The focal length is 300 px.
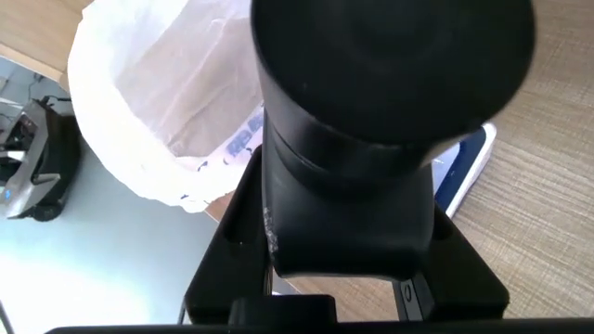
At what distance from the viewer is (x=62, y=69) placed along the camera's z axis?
548 millimetres

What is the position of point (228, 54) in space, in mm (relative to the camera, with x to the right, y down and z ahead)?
(-89, -147, 398)

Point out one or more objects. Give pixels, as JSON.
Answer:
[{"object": "bag", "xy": [159, 102]}]

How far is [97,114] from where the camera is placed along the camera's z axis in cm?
32.0

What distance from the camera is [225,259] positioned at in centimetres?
8.1

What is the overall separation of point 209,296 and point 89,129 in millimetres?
305

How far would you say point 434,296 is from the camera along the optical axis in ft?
0.24

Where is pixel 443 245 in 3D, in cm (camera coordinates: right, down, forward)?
(4.1, 2.2, 8.4)

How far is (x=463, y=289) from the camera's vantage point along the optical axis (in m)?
0.07

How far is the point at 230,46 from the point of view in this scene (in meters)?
0.40

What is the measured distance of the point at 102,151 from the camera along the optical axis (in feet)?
1.00

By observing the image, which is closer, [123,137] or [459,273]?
[459,273]

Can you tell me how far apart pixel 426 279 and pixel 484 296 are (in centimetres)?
1.4

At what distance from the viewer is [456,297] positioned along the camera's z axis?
72mm

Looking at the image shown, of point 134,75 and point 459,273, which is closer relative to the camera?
point 459,273

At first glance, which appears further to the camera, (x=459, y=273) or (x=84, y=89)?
(x=84, y=89)

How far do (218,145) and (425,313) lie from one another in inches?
13.54

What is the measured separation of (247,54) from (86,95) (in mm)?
189
